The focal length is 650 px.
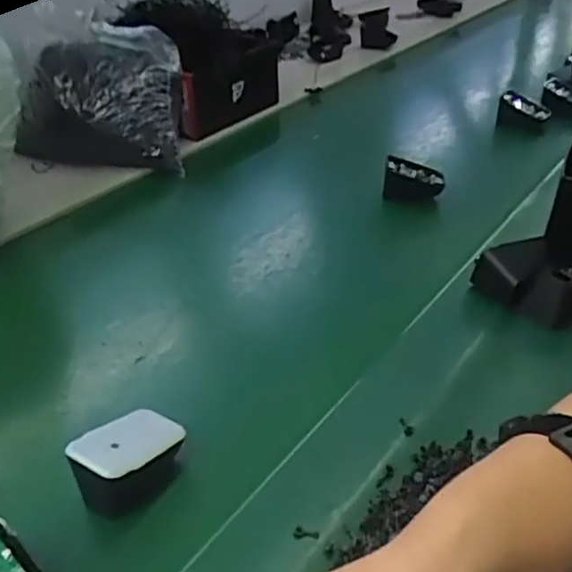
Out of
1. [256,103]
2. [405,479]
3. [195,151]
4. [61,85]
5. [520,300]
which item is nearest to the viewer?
[405,479]

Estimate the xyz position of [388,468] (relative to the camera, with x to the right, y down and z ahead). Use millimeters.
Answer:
(66, 116, 417)

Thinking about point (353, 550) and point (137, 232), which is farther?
point (137, 232)

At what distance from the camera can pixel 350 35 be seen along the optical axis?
1161 mm

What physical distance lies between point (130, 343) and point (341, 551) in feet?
1.931

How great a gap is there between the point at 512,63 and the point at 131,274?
2.677 ft

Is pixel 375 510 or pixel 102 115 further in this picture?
pixel 102 115

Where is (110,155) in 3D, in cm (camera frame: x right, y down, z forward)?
(-20.2, -15.0, 75.2)

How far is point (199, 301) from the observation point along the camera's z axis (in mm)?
962

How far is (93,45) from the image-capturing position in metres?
0.709

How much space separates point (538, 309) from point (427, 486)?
228mm

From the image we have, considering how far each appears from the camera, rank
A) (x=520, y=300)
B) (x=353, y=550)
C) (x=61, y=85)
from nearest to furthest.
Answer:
(x=353, y=550)
(x=520, y=300)
(x=61, y=85)

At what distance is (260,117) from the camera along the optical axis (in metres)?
0.846

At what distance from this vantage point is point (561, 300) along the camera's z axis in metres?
0.546

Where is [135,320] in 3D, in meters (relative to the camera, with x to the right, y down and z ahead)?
(-0.205, 0.047, 0.892)

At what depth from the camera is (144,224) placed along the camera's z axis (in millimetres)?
817

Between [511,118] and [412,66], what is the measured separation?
25.3cm

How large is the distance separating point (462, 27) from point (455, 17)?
3.3 cm

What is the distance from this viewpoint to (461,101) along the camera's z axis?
1117mm

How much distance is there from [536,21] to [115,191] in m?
1.069

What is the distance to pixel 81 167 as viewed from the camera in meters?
0.769

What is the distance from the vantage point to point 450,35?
1.209 metres

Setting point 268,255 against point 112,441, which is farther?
point 268,255
